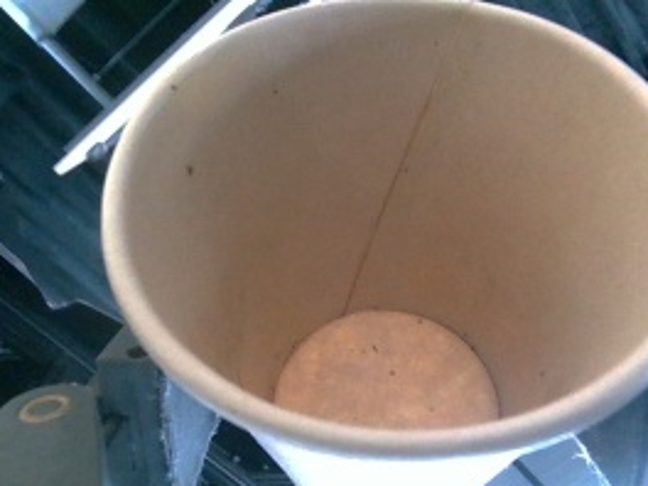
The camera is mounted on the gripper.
Is the spot at x=146, y=398 less than 20 cm from the camera? Write 1 for yes and 0 for no.
Answer: 1
What's the depth of the spot at x=624, y=11 in this frame?
Answer: 196.9 cm.
Answer this for the image: the spot at x=568, y=101 closer to the camera than the spot at x=74, y=212? Write 1 for yes and 0 for no.
Answer: 1
Find the distance between the spot at x=585, y=168 and the camera.
Answer: 7.1 cm.
Distance of the spot at x=585, y=168 relative to the spot at x=568, y=101?
Answer: 0.9 cm.
